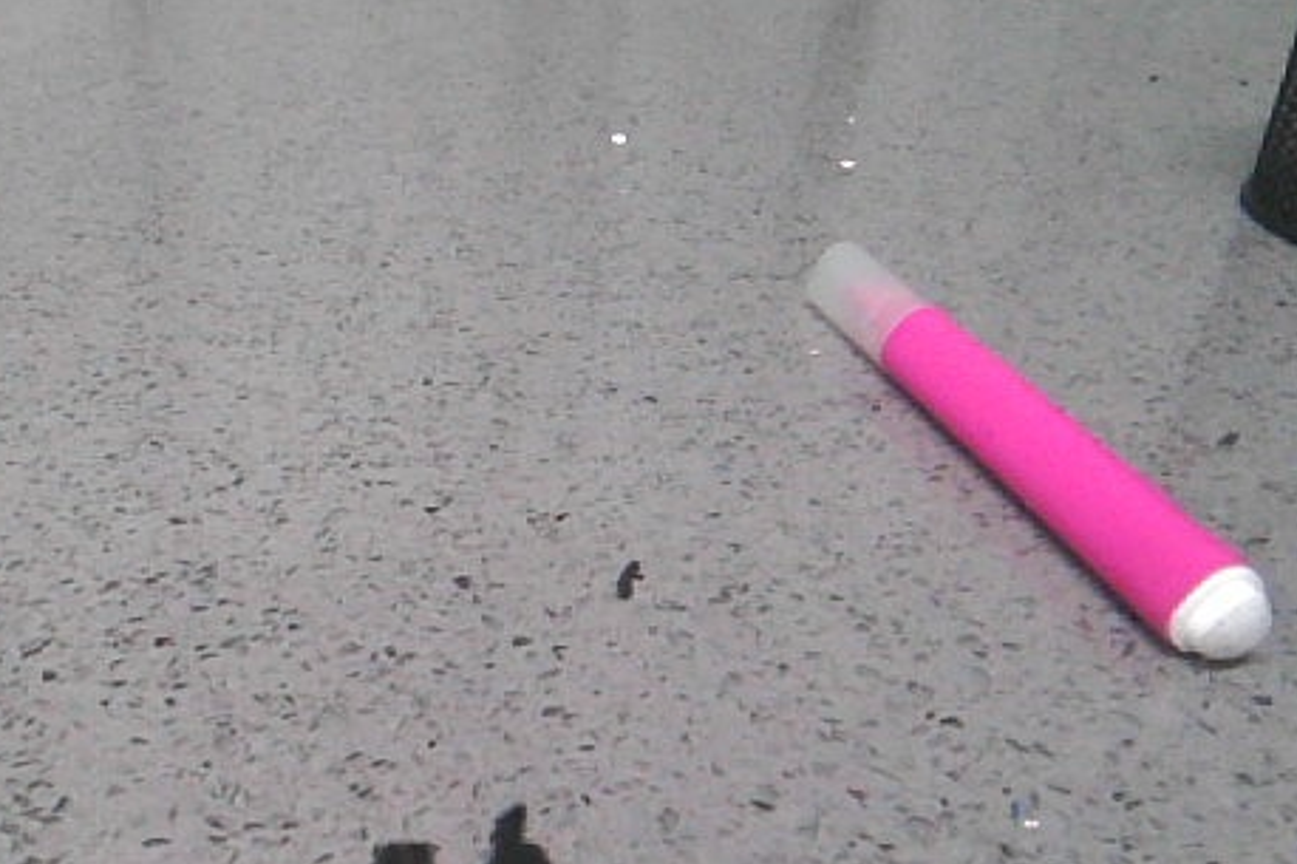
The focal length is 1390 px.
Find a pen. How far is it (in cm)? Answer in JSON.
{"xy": [1173, 567], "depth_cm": 20.9}
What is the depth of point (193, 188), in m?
0.389
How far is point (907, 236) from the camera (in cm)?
34.9
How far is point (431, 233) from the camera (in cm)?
35.9
